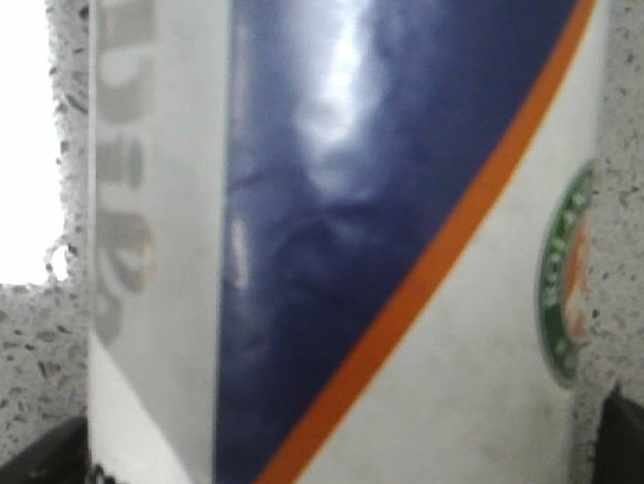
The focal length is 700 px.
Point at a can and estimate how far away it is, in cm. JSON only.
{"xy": [342, 132], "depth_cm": 7.2}
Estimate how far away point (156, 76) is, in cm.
7.6
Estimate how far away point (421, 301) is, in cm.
7.6
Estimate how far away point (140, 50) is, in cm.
7.7
